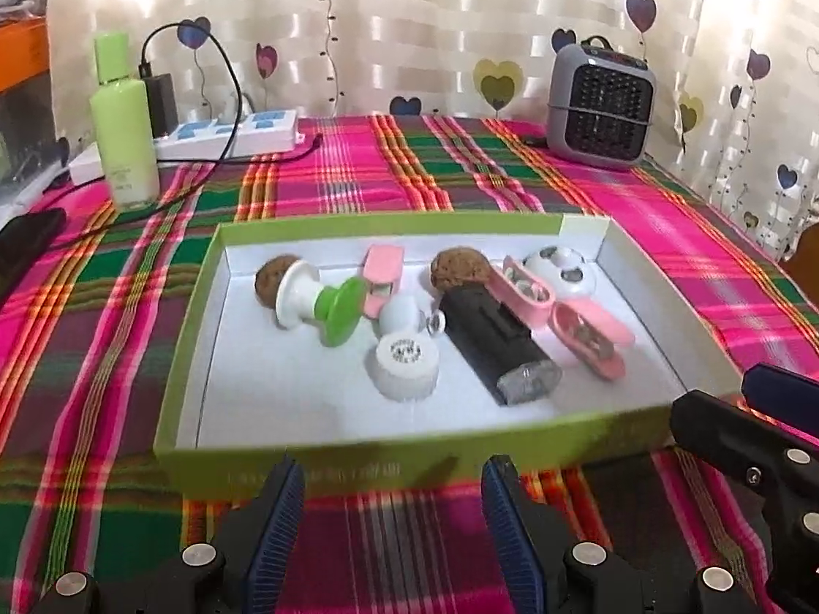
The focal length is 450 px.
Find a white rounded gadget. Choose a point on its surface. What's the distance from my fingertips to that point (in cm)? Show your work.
Where the fingertips would meet: at (391, 470), depth ≈ 13.1 cm
White rounded gadget: at (406, 368), depth ≈ 18.1 cm
Ahead = object depth - fingertip depth = 18.1 - 13.1 = 5.0 cm
Right of the fingertips ≈ 0.6 cm
Down from the fingertips ≈ -2.8 cm
Distance = √(ahead² + right² + down²) = √(5.0² + 0.6² + (-2.8)²) = 5.8 cm
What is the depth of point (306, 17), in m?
0.424
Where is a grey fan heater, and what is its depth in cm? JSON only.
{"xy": [601, 88], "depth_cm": 36.1}
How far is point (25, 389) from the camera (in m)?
0.184
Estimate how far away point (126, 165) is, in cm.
29.2
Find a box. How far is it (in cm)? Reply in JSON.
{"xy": [251, 392], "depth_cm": 19.1}
